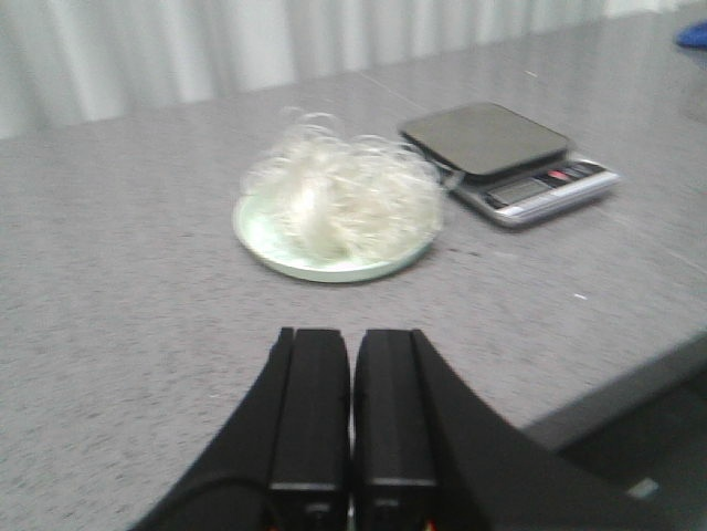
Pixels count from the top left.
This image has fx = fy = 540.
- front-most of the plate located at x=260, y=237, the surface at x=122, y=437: surface at x=122, y=437
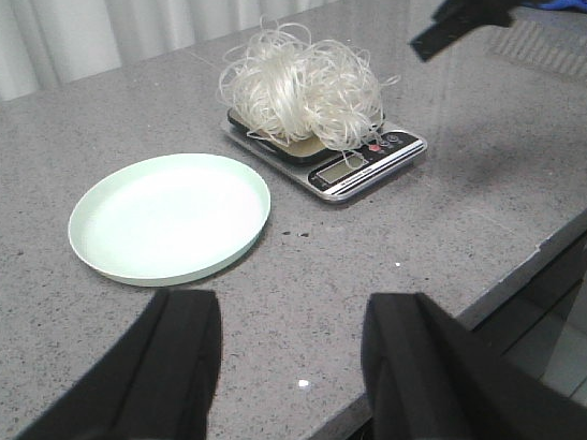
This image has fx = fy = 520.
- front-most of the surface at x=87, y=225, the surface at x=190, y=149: surface at x=87, y=225
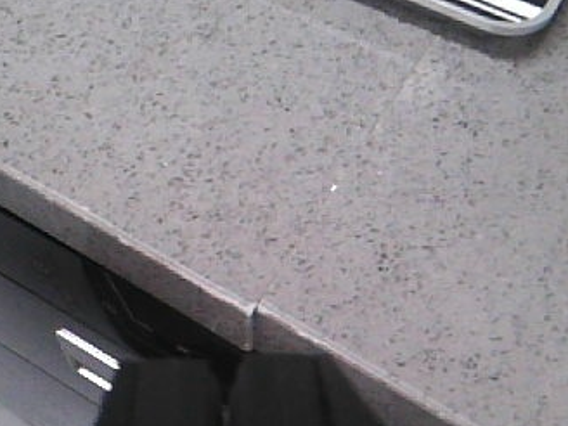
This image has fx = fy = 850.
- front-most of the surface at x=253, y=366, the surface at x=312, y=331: surface at x=253, y=366
